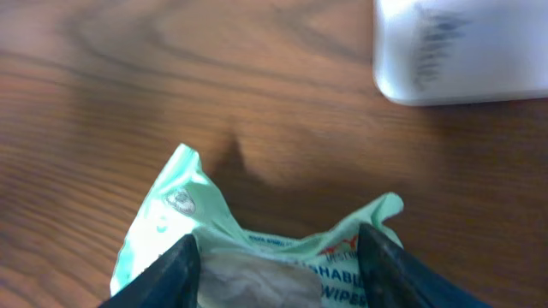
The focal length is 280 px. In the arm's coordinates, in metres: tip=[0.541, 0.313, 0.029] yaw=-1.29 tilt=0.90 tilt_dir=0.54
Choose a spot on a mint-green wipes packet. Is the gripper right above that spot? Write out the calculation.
Mint-green wipes packet: at (256, 251)
Where the gripper would land: (270, 254)
Offset right in the picture: about -0.006 m
Offset up in the picture: about 0.002 m
Picture right, in the arm's axes = (cos(yaw), sin(yaw)) = (cos(-1.29), sin(-1.29)) = (0.277, -0.961)
Picture up, in the arm's axes = (-sin(yaw), cos(yaw)) = (0.961, 0.277)
Move = offset right * picture right + offset up * picture up = -0.006 * (0.277, -0.961) + 0.002 * (0.961, 0.277) = (0.000, 0.006) m
Goal = tip + move = (0.541, 0.313) + (0.000, 0.006) = (0.541, 0.319) m
Distance to move = sqrt(0.000^2 + 0.006^2) = 0.006 m
Lined up (within 0.02 m)? 0.006 < 0.02, so yes
